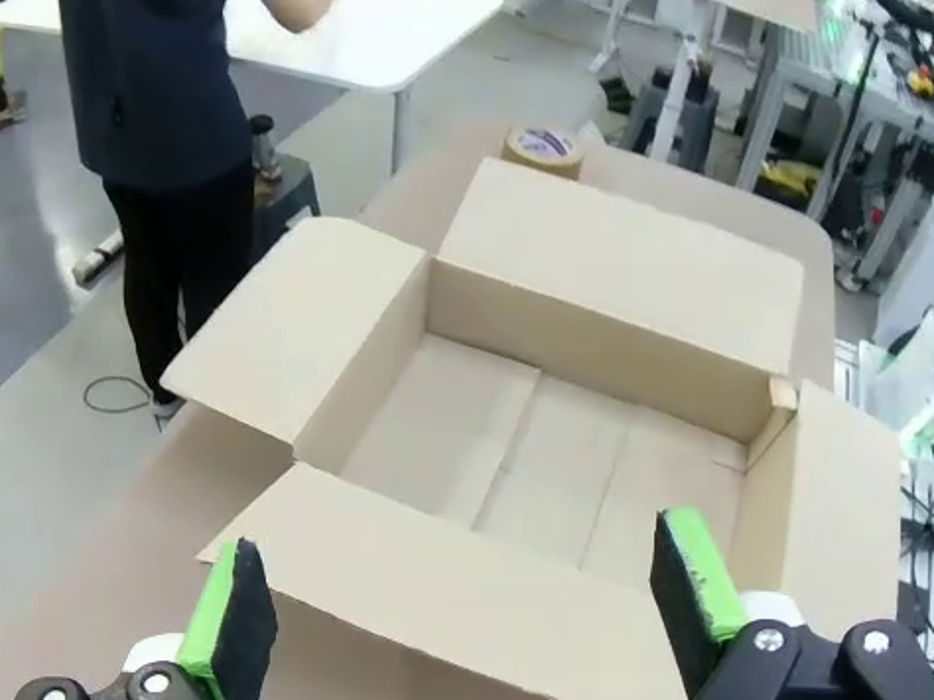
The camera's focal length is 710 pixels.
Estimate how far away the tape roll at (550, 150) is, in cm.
93.1
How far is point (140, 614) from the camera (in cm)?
49.9
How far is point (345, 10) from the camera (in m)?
1.39
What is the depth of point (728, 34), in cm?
390.4
